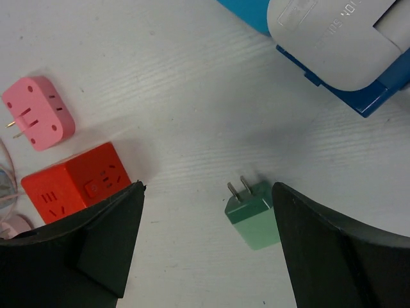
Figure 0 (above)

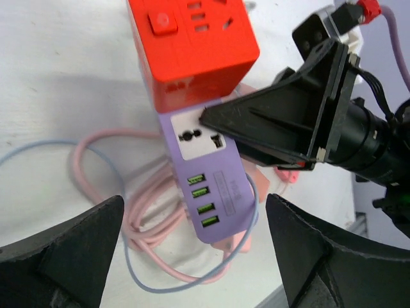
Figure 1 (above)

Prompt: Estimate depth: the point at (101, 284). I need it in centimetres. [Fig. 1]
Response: About 11.3 centimetres.

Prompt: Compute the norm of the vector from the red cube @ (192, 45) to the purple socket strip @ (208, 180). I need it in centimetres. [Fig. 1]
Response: About 9.2 centimetres.

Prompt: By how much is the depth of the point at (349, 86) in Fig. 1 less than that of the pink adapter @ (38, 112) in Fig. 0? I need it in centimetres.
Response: 4.3 centimetres.

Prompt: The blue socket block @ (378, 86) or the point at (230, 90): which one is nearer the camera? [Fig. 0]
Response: The blue socket block @ (378, 86).

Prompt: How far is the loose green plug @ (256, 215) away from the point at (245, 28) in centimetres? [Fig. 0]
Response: About 13.7 centimetres.

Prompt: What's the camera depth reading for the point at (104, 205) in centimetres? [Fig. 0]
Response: About 10.5 centimetres.

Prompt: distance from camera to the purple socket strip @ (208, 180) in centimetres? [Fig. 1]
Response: About 17.9 centimetres.

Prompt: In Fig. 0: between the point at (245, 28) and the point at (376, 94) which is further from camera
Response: The point at (245, 28).

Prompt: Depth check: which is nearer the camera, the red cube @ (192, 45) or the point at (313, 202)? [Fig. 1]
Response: The red cube @ (192, 45).

